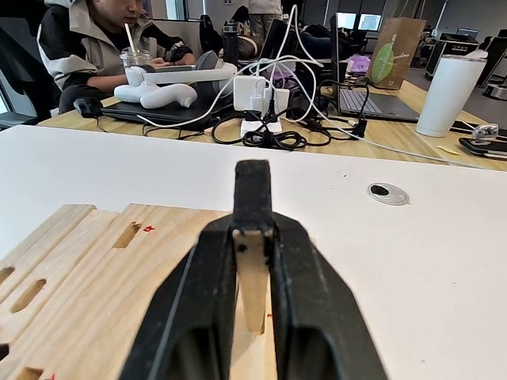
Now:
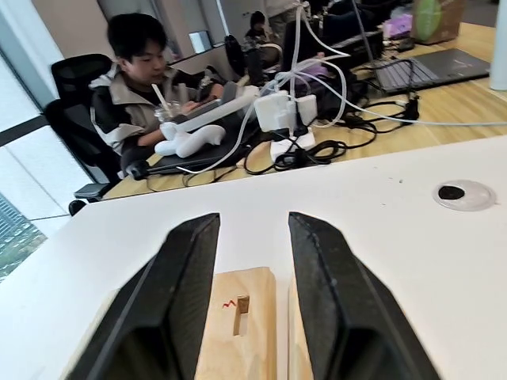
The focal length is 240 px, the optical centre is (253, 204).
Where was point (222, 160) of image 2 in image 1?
[189, 121]
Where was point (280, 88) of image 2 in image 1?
[260, 73]
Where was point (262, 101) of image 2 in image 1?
[241, 79]
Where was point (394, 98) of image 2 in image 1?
[347, 118]
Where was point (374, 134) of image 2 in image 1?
[329, 139]
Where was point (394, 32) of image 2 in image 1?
[354, 69]
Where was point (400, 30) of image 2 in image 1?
[359, 69]
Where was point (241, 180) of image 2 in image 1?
[209, 144]
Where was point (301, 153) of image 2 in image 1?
[269, 135]
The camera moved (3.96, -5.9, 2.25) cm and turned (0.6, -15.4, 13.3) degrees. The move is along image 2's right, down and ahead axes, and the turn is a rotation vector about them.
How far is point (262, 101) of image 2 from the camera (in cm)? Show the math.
Match in image 1: (241, 79)
Lens distortion: small
Corrected for the turn = (241, 79) rotated by (-0.6, 15.4, -13.3) degrees = (277, 80)
Parallax in y = 80 - 101 = -21 px
Pixels from centre = 80 - 204 = -124 px
Depth = (focal length · move down - pixels from centre · move ahead) / parallax = (240 · (-5.9) - (-124) · 2.25) / (-21) = (-1416 - (-279)) / (-21) = -1137 / (-21) = 54.1 cm
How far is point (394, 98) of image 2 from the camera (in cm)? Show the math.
Match in image 1: (347, 118)
Lens distortion: small
Corrected for the turn = (347, 118) rotated by (-0.6, 15.4, -13.3) degrees = (404, 78)
Parallax in y = 78 - 98 = -20 px
Pixels from centre = 78 - 204 = -126 px
Depth = (focal length · move down - pixels from centre · move ahead) / parallax = (240 · (-5.9) - (-126) · 2.25) / (-20) = (-1416 - (-283.5)) / (-20) = -1132.5 / (-20) = 56.6 cm
